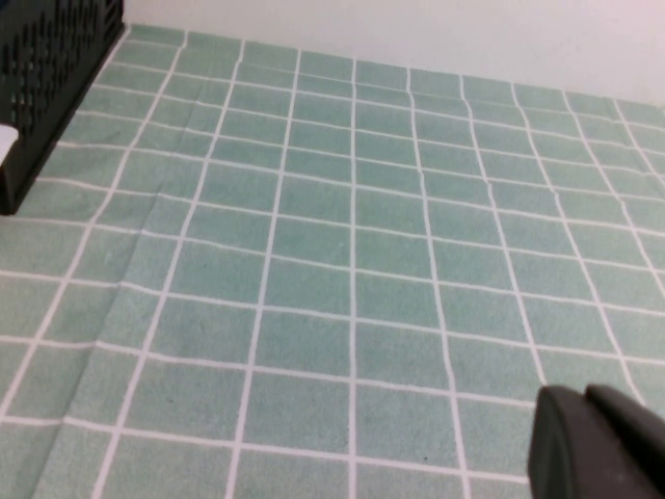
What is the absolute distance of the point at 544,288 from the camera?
0.365 metres

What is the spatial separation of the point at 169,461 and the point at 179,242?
128 millimetres

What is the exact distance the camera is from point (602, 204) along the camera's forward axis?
44.4cm

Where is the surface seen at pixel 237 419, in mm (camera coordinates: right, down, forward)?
(-37, 68, 265)

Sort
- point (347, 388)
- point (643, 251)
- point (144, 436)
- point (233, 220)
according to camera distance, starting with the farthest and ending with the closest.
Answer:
point (643, 251) > point (233, 220) > point (347, 388) > point (144, 436)

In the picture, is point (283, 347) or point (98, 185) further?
point (98, 185)

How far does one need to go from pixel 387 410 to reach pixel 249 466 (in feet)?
0.221

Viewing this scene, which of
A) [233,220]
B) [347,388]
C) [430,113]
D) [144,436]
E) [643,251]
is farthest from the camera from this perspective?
[430,113]

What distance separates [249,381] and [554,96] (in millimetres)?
418

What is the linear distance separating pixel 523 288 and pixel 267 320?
0.152 m

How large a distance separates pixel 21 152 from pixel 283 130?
0.172 meters

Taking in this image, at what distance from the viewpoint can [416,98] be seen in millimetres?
513

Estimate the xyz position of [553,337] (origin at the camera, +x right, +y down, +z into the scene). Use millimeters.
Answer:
(122, 42, 337)

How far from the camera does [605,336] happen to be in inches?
13.56

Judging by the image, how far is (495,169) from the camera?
45.4cm

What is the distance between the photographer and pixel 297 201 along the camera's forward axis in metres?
0.385

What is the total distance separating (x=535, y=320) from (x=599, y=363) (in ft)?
0.123

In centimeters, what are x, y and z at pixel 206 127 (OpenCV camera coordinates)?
(-8.0, -8.9, 42.7)

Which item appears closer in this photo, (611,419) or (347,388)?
(611,419)

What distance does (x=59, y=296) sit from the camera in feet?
0.971

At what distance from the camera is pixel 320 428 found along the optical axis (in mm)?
269

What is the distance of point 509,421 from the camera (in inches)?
11.43
